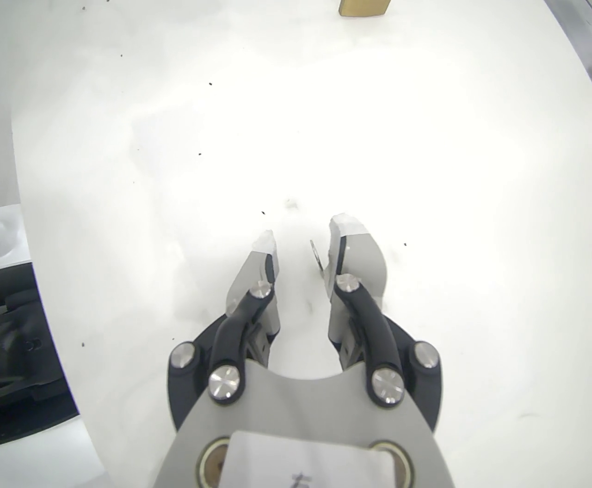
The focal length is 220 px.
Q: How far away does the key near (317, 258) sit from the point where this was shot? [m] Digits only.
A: 0.135
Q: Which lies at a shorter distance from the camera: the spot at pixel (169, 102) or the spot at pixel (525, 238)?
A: spot at pixel (169, 102)
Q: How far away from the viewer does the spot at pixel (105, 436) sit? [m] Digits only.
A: 0.110
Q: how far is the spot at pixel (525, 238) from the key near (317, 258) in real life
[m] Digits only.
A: 0.162
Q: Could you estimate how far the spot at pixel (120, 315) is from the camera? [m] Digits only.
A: 0.118
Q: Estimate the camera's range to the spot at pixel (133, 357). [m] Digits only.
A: 0.117
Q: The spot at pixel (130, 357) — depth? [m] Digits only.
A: 0.117
